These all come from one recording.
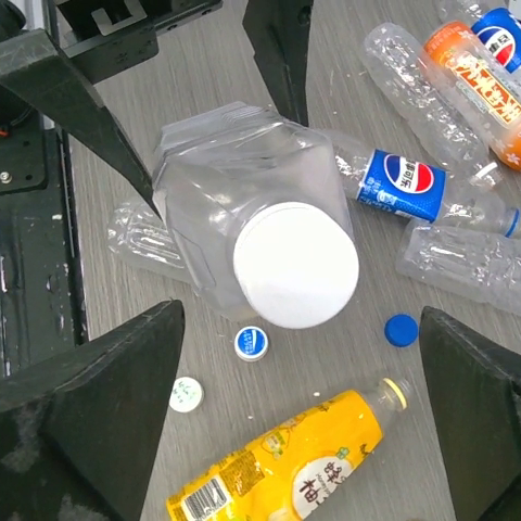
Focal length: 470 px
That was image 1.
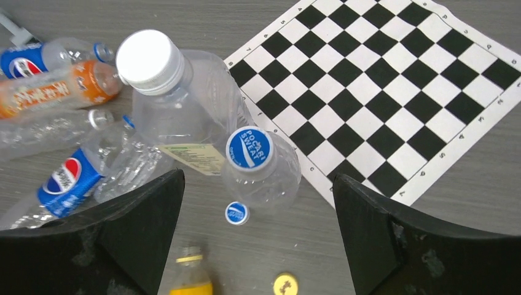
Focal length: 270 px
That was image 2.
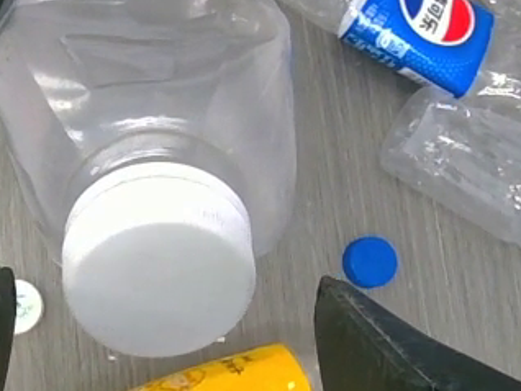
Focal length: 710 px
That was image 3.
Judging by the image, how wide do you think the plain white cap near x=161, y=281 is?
1.5 inches
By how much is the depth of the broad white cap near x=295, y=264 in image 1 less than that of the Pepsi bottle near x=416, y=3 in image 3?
9.6 inches
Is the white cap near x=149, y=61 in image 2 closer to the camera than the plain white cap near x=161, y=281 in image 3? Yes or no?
no
